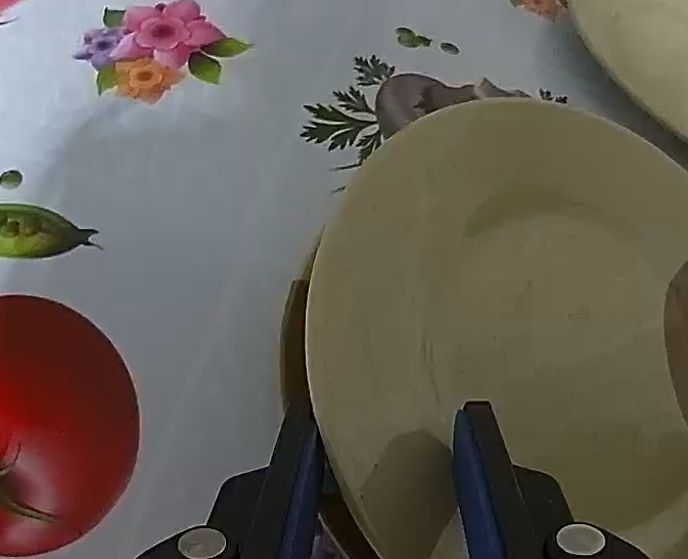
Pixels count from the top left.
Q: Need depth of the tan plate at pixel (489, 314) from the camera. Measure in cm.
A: About 14.1 cm.
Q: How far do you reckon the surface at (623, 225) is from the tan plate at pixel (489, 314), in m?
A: About 0.055 m.
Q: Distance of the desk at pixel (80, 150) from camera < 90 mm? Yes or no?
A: No.
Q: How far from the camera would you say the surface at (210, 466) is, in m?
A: About 0.143 m.
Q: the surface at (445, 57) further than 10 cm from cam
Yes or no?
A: Yes.
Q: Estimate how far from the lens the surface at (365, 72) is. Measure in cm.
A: About 21.6 cm.
